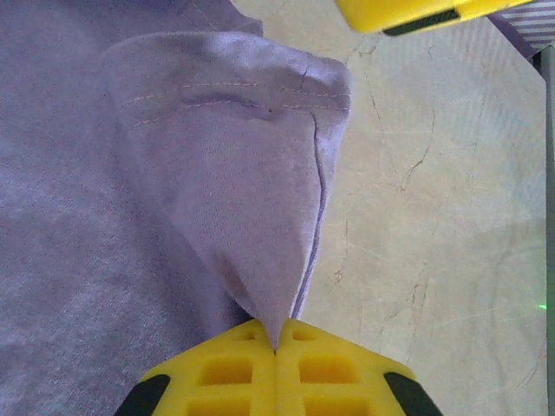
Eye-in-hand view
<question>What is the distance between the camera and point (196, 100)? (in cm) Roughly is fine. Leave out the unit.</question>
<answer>11</answer>
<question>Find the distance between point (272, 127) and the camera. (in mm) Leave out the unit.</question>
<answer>108</answer>
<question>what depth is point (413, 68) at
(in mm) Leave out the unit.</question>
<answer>219</answer>
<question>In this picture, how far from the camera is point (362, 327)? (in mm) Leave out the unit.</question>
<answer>132</answer>
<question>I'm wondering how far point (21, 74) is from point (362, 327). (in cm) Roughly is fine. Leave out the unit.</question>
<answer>14</answer>
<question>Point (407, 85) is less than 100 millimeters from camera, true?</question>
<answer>nope</answer>
